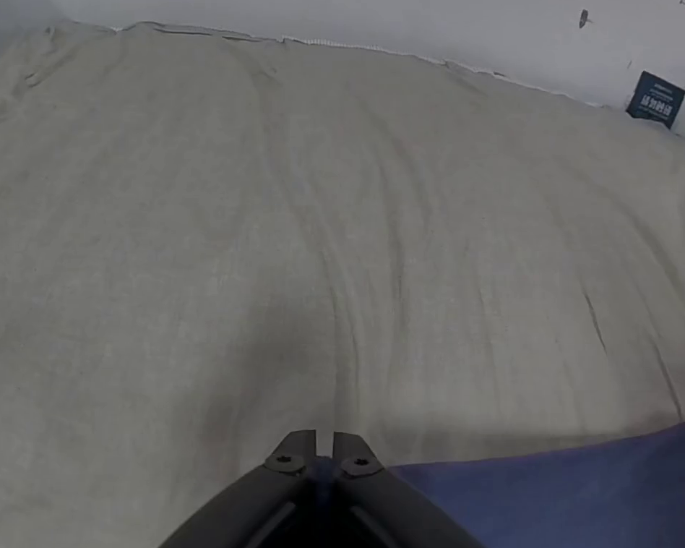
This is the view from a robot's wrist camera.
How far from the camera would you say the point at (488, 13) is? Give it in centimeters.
73 cm.

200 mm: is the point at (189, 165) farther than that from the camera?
Yes.

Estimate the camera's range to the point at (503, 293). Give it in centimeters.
30 cm.

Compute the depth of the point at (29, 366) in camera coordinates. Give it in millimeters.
203 mm.

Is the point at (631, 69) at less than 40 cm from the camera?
No.

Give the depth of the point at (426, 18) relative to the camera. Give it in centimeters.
75 cm.

